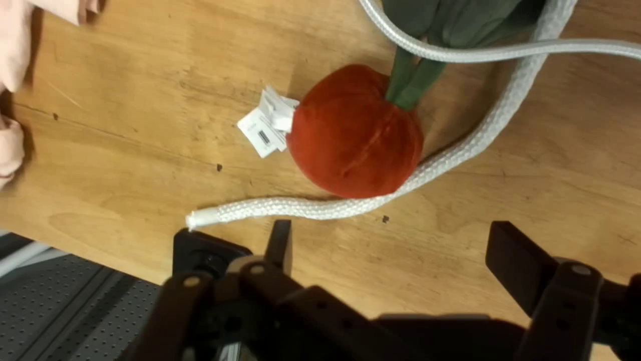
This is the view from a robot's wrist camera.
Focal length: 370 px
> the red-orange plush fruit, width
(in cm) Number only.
6.3
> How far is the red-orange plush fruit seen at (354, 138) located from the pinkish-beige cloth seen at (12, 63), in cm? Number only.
28.5
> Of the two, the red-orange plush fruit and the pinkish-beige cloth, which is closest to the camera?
red-orange plush fruit
